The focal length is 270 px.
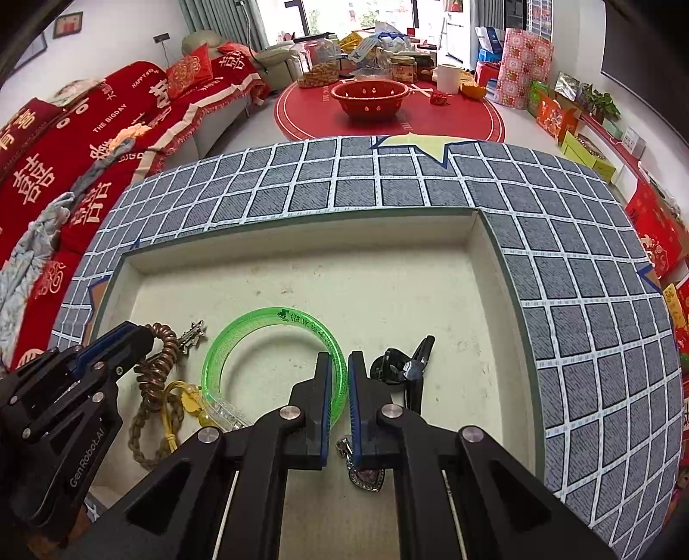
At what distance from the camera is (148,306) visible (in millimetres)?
184

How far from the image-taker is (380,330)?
0.15 metres

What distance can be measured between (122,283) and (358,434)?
22.9 centimetres

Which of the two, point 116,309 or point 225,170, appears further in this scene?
point 225,170

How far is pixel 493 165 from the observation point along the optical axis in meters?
0.21

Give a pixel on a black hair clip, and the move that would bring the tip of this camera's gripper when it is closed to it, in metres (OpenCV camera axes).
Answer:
(401,366), offset (0.029, -0.002, -0.010)

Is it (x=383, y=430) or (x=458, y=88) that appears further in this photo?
(x=458, y=88)

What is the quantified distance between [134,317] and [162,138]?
110.4 centimetres

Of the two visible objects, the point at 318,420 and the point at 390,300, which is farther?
the point at 390,300

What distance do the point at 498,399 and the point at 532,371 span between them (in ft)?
0.10

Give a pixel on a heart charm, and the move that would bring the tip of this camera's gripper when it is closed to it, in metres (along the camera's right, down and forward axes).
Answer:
(366, 476), offset (0.013, 0.051, -0.024)

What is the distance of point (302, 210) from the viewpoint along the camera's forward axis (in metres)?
0.21

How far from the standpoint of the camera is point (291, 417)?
0.244ft

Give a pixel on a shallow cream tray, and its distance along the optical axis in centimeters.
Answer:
(302, 254), 17.7 centimeters

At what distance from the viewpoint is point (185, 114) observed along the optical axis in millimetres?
931

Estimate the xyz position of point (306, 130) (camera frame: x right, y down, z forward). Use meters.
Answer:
(-0.070, -0.377, 0.525)

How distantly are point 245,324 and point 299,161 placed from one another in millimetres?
197

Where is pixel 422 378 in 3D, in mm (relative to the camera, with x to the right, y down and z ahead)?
(40, 39, 116)

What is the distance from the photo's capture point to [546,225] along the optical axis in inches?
6.71

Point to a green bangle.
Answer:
(267,319)

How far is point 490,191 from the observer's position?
19.5 cm
